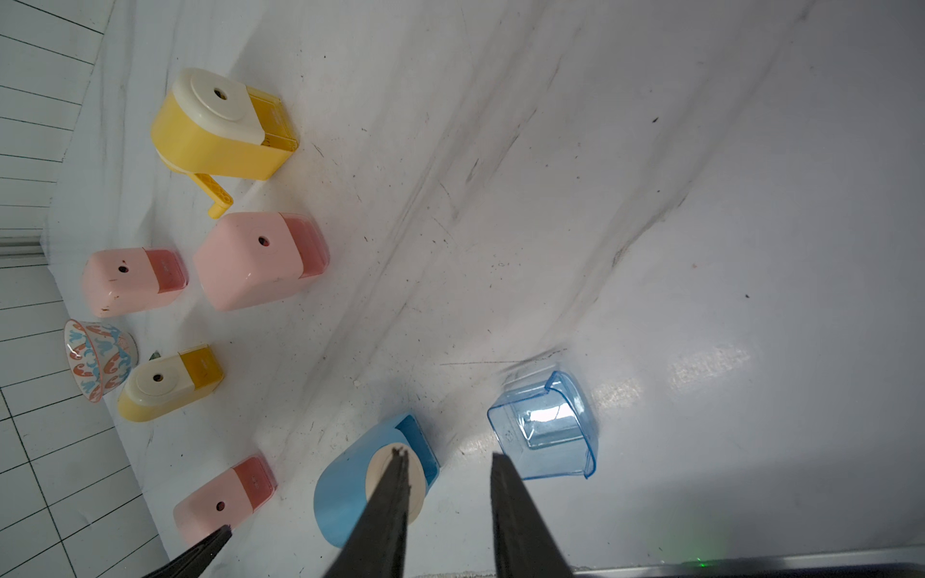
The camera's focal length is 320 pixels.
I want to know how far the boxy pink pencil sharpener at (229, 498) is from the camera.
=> ~35.9 cm
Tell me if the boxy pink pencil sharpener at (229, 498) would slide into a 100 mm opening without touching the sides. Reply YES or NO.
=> YES
